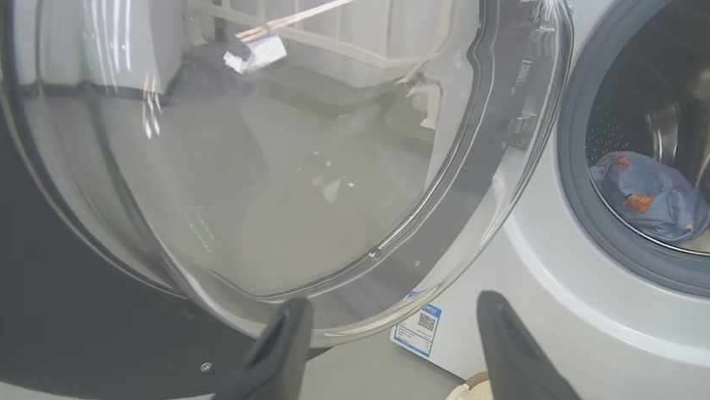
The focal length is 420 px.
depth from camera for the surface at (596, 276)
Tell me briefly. It's about 433 mm away.
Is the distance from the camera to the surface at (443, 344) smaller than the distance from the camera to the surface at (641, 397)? no
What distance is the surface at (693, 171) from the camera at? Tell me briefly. I'd estimate 564 mm.
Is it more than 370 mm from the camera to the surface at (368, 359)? yes
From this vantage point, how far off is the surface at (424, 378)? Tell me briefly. Around 594 mm.
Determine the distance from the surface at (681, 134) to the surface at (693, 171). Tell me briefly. Around 58 mm, point to point.
